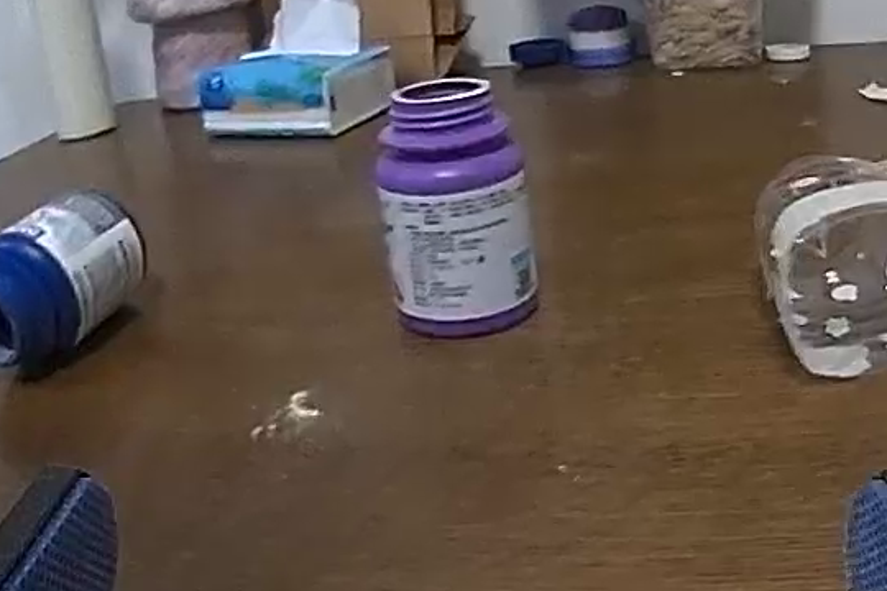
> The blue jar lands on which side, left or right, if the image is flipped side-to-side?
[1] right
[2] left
1
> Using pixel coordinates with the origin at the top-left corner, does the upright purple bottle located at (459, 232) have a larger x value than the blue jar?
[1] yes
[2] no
1
